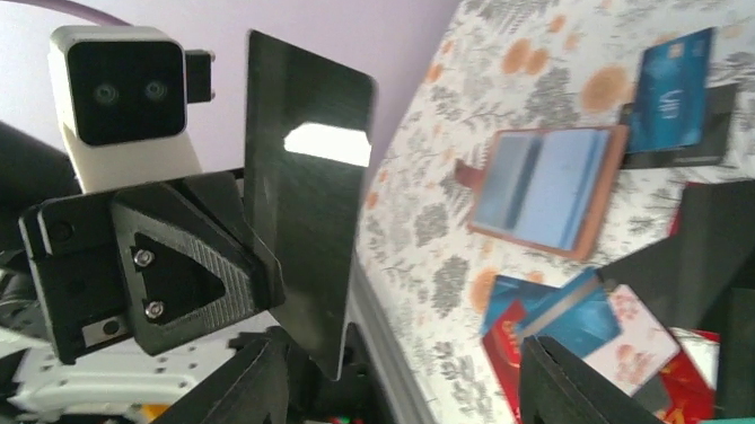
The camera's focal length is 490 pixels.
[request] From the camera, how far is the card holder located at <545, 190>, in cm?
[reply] Around 39.2 centimeters
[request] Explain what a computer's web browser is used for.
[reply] A web browser is used to open and view websites.
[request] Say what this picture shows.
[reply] It shows robotic equipment and a dark flat item over a flower-patterned surface scattered with colourful flat objects like cards and wallets.
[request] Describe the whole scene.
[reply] A robot gripper holds a dark, flat, rectangular object above a surface covered in a floral pattern. Several flat items in blue, black, red and brown are spread out on the surface, some of them overlapping. Another robotic device with a small black face stands at the left.
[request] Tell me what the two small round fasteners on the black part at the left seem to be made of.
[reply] They seem to be made of metal.
